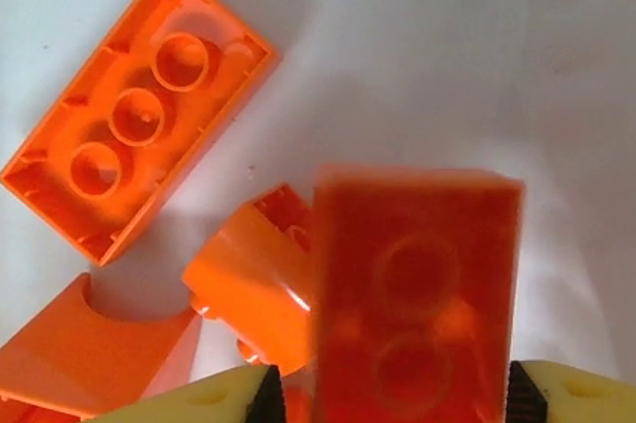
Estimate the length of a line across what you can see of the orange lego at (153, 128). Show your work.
Physical span ≈ 3.2 cm
Opposite edges: (79, 70), (194, 161)
Apparent span = √((194 - 79)² + (161 - 70)²) = 147 px
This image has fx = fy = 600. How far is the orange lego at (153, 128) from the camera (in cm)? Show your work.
Distance from the camera = focal length · physical span / apparent span = 600 · 3.2 / 147 = 13.1 cm
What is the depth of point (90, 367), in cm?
12.1
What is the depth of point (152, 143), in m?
0.132
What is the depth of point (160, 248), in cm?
14.6
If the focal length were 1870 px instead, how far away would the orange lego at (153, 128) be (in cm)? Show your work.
Distance from the camera = focal length · physical span / apparent span = 1870 · 3.2 / 147 = 40.7 cm
